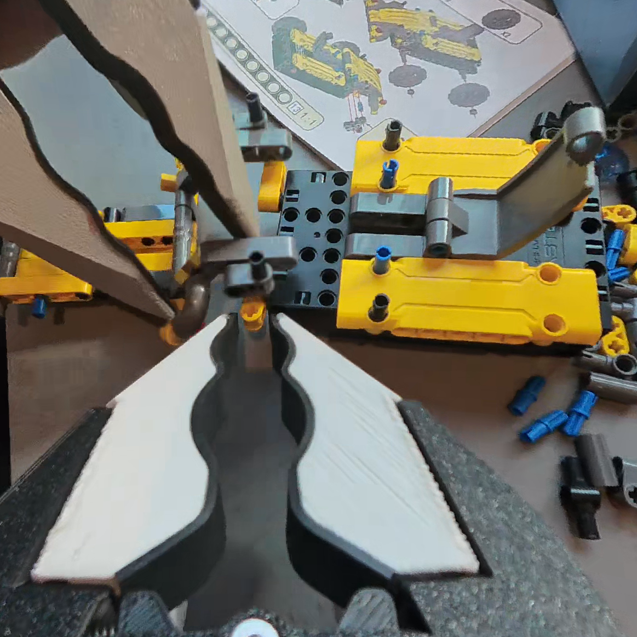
The range from the camera to the small yellow connector seen at column 254, row 311 is 0.146 m.
The range from the camera to the point at column 81, row 105 is 0.224 m.
The range from the camera to the point at column 552, row 190 is 0.127 m.
The range from the camera to the point at column 298, row 213 is 0.164 m.
The range from the camera to the point at column 328, row 400 is 0.097 m.
The range from the camera to the point at column 107, row 411 is 0.087 m.
Comparing how far the point at column 416, row 10 and the point at column 282, row 561 are from the camera, the nearer is the point at column 282, row 561.
